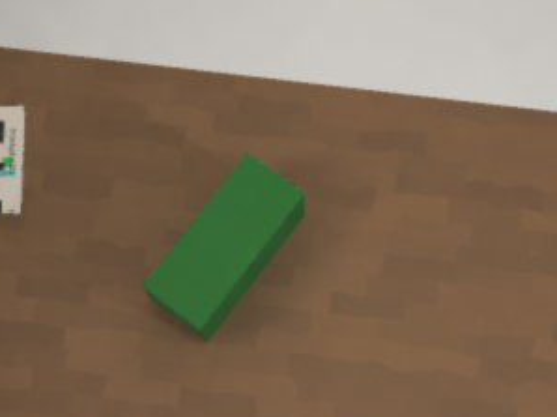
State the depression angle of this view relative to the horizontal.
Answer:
around 73°
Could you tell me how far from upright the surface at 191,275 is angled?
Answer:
around 90°
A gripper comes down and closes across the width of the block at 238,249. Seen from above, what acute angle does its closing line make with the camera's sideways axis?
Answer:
around 41°
